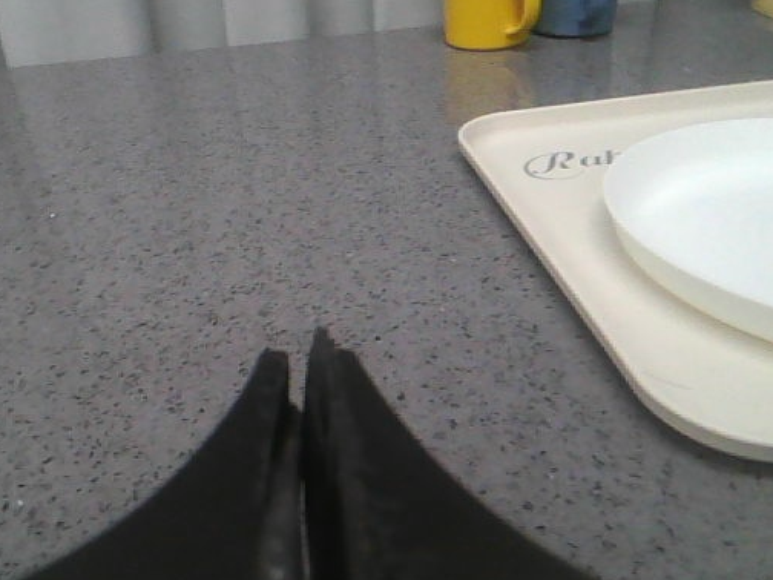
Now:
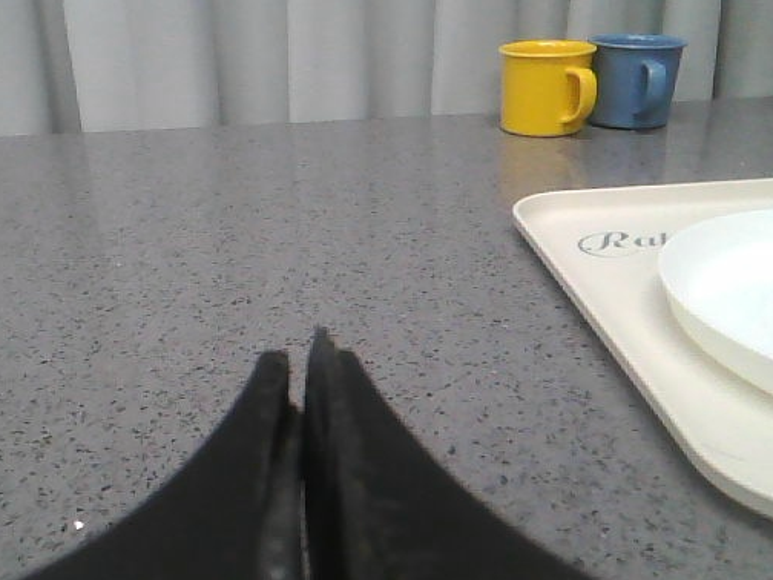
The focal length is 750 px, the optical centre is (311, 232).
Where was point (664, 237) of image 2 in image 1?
[610, 155]
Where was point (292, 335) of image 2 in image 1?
[236, 282]
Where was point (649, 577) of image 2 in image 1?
[597, 517]
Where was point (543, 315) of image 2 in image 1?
[490, 245]
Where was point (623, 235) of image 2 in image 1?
[569, 155]
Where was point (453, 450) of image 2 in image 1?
[402, 395]
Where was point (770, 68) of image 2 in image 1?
out of view
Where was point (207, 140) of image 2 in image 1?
[142, 69]
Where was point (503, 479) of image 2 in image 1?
[453, 423]
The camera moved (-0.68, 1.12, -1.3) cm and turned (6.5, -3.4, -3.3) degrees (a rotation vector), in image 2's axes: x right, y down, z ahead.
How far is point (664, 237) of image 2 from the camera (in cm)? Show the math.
Same point in image 1: (610, 155)
Lens distortion: small
Corrected for the turn = (610, 155) rotated by (-6.5, 3.4, 3.3) degrees = (663, 258)
Shift in y = 258 - 237 = 21 px
Pixels from centre = 258 - 232 = 26 px
Depth = (focal length * move down - pixels from centre * move ahead) / shift = (750 * 1.12 - 26 * (-1.3)) / 21 = (840 - (-33.8)) / 21 = 873.8 / 21 = 41.6 cm
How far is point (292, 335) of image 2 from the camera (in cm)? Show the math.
Same point in image 1: (236, 282)
Lens distortion: small
Corrected for the turn = (236, 282) rotated by (-6.5, 3.4, 3.3) degrees = (275, 365)
Shift in y = 365 - 335 = 30 px
Pixels from centre = 365 - 232 = 133 px
Depth = (focal length * move down - pixels from centre * move ahead) / shift = (750 * 1.12 - 133 * (-1.3)) / 30 = (840 - (-172.9)) / 30 = 1012.9 / 30 = 33.8 cm
